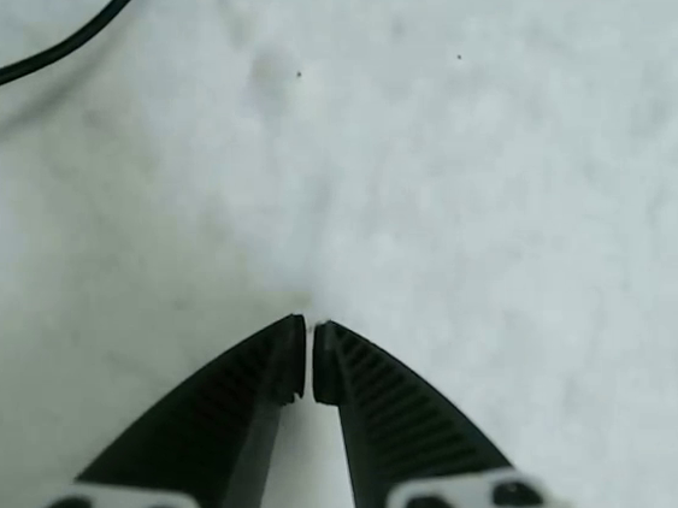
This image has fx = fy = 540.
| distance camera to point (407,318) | 139 millimetres. |
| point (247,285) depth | 140 millimetres. |
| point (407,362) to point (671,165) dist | 85 millimetres. |
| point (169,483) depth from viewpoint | 81 millimetres. |
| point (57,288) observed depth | 141 millimetres. |
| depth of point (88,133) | 145 millimetres. |
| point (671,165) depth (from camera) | 140 millimetres. |
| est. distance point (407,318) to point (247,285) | 42 millimetres. |
